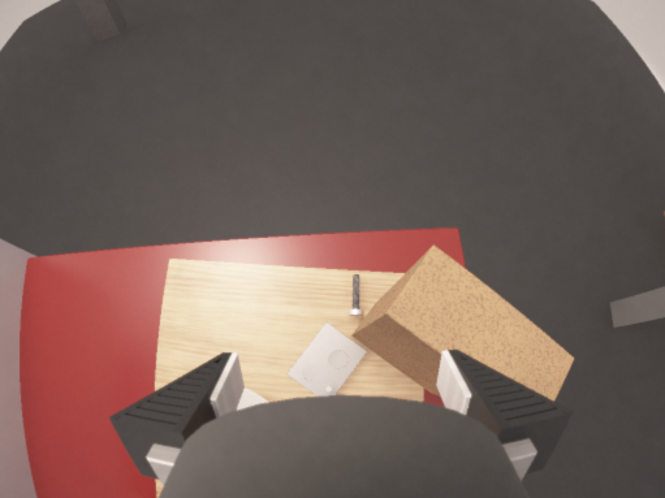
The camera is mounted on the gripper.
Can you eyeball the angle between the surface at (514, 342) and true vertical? 90 degrees
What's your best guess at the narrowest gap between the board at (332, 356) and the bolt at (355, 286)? 2.3 centimeters
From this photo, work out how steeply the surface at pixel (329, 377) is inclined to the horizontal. 1 degree
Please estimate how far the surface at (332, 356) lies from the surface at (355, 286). 9.3 centimeters
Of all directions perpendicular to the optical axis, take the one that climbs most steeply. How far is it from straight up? 72 degrees
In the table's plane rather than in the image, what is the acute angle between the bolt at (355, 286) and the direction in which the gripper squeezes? 88 degrees
